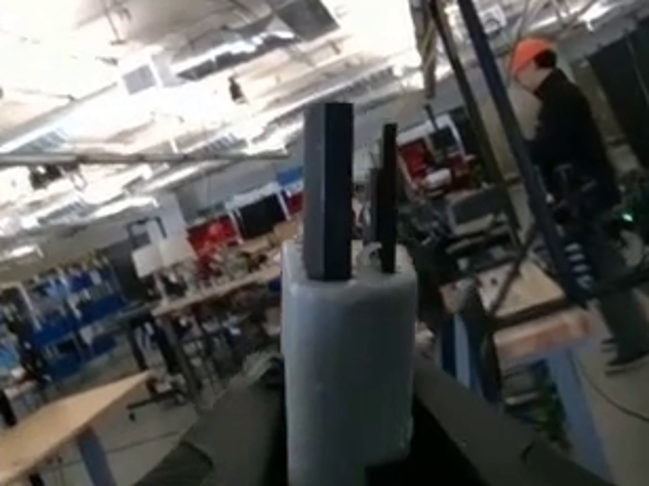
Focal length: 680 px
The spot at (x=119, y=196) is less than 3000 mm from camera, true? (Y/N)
N
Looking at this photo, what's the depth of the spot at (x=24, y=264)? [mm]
I'd estimate 5116 mm.
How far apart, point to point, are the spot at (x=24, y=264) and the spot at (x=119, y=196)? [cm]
roughly 94.3 cm
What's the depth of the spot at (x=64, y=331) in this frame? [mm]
Maybe 5006 mm.
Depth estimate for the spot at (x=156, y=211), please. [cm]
Maybe 562.6 cm.
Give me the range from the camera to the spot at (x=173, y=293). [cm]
It's about 537.4 cm away.
